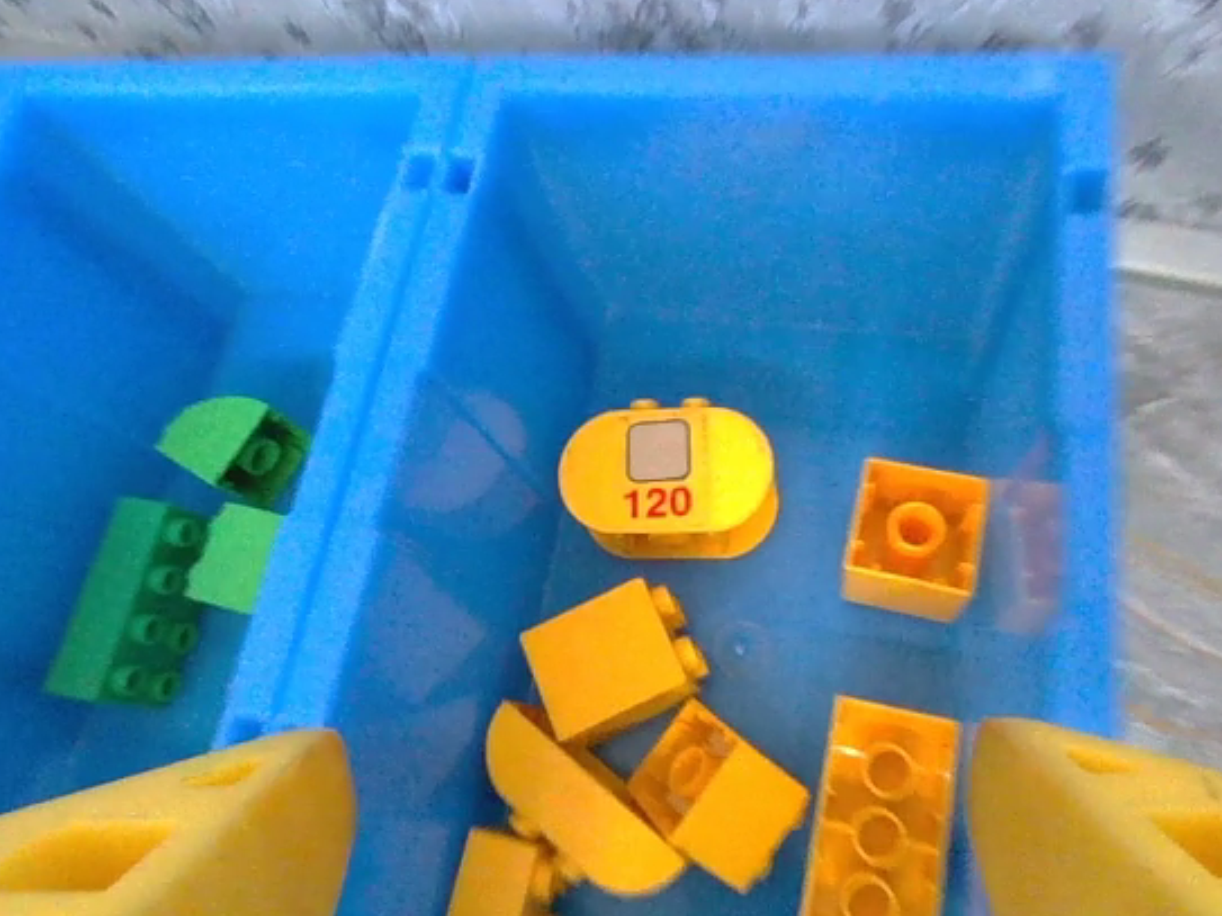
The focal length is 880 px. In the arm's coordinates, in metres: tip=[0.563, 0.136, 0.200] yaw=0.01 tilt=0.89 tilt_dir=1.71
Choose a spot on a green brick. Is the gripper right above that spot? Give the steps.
Green brick: pixel (131, 638)
Going straight down, the gripper lands at: (757, 811)
Error right in the image ≈ -0.193 m
Error up in the image ≈ 0.055 m
Image right, in the arm's axes = (cos(yaw), sin(yaw)) = (cos(0.01), sin(0.01)) = (1.000, 0.010)
Image up, in the arm's axes = (-sin(yaw), cos(yaw)) = (-0.010, 1.000)
Move = error right · image right + error up · image up = -0.193 · (1.000, 0.010) + 0.055 · (-0.010, 1.000) = (-0.194, 0.053) m
New position = tip + move = (0.563, 0.136) + (-0.194, 0.053) = (0.369, 0.189) m
Length of the move = √((-0.194)² + 0.053²) = 0.201 m
Lined up (within 0.02 m)? 0.201 ≥ 0.02, so no
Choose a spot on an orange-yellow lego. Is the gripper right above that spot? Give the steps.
Orange-yellow lego: pixel (869, 905)
Going straight down, the gripper lands at: (757, 811)
Error right in the image ≈ 0.027 m
Error up in the image ≈ -0.022 m
Image right, in the arm's axes = (cos(yaw), sin(yaw)) = (cos(0.01), sin(0.01)) = (1.000, 0.010)
Image up, in the arm's axes = (-sin(yaw), cos(yaw)) = (-0.010, 1.000)
Move = error right · image right + error up · image up = 0.027 · (1.000, 0.010) + (-0.022) · (-0.010, 1.000) = (0.027, -0.022) m
New position = tip + move = (0.563, 0.136) + (0.027, -0.022) = (0.590, 0.114) m
Length of the move = √(0.027² + (-0.022)²) = 0.035 m
Lined up (within 0.02 m)? 0.035 ≥ 0.02, so no
